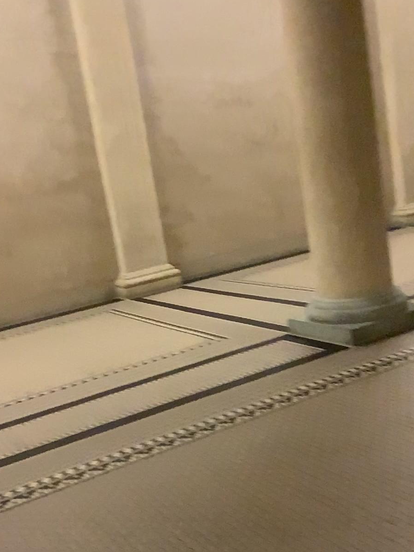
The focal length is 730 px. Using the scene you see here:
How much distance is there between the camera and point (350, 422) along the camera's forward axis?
3.57m

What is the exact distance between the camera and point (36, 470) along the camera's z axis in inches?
140

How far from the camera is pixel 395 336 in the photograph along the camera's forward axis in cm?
484

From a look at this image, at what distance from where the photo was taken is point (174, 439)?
146 inches

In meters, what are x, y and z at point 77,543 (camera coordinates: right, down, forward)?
(-0.50, 1.04, 2.79)

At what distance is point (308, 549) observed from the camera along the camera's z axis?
8.22ft

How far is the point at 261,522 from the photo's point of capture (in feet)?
9.00

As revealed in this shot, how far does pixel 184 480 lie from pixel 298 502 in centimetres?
57

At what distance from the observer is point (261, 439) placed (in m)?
3.53

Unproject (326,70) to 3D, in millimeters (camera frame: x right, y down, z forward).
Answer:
(767, -1320, 4815)

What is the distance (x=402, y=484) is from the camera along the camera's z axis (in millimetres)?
2867

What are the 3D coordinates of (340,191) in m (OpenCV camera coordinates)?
(0.89, -0.56, 4.96)

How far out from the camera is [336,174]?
16.2 feet
